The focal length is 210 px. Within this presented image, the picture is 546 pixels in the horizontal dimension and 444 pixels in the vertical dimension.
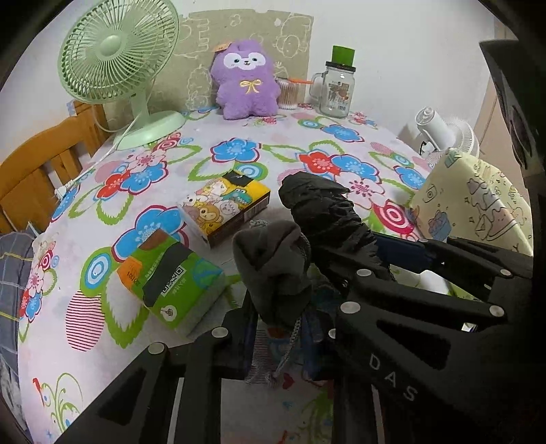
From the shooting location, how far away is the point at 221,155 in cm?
27.7

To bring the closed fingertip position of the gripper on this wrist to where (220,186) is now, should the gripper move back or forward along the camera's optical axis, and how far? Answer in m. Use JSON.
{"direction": "forward", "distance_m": 0.059}

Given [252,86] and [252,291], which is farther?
[252,86]

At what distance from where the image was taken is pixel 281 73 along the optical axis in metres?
0.436

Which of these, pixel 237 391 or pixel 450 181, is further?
pixel 450 181

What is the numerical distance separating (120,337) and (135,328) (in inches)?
0.67

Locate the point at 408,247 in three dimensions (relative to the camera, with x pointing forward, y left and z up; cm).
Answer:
(11.2, -8.3, -0.6)

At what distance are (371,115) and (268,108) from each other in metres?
0.441

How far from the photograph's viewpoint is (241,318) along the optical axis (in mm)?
86

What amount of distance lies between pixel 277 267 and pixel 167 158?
0.929ft

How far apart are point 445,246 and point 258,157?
0.248 m

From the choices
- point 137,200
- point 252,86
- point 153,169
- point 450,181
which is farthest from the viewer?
point 252,86

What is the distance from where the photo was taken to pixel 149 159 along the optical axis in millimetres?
274

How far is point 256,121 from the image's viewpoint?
37.9cm

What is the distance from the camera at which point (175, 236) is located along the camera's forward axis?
18.0 cm

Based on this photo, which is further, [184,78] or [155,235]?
[184,78]

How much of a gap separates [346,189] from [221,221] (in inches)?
3.97

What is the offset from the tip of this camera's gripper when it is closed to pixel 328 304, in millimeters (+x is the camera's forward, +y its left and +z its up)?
(17, -40, -14)

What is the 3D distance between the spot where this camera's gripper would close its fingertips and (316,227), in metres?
0.050

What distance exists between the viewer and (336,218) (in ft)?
0.432

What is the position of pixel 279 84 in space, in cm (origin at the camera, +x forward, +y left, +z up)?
(40.4, -1.1, 36.9)

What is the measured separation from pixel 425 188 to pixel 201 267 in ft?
0.740

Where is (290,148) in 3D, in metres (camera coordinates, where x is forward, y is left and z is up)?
(0.300, -0.024, 0.138)

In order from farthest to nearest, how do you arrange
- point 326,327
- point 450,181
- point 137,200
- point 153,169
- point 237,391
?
1. point 153,169
2. point 137,200
3. point 450,181
4. point 237,391
5. point 326,327

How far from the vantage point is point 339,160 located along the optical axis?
0.939ft

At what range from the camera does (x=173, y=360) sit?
62mm

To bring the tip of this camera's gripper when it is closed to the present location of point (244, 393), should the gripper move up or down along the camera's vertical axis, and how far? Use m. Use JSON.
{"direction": "down", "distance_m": 0.063}
